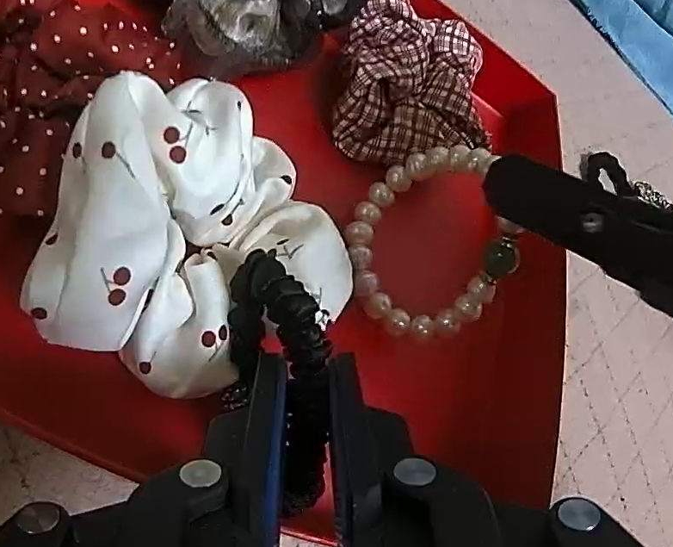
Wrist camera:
(1) Which lies at a shorter distance from the camera: the spot at x=623, y=463 or the white cherry scrunchie at x=159, y=224? Format: JSON
Solution: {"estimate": "white cherry scrunchie at x=159, y=224"}
(2) Which one is closer up, the spot at x=627, y=23 or the spot at x=134, y=58? Format: JSON
Solution: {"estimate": "spot at x=134, y=58"}
(3) Please determine how far apart the spot at x=190, y=229 and the spot at x=623, y=463 are. (Unit: centimeters) Format: JSON
Solution: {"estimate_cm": 25.1}
(4) How much distance separates the camera from the spot at x=43, y=59? (Unit: centimeters) Format: JSON
Solution: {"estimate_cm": 11.7}
(5) Please report the distance between the lens and the spot at x=108, y=528. (Unit: centimeters) Format: JSON
Solution: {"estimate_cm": 7.2}
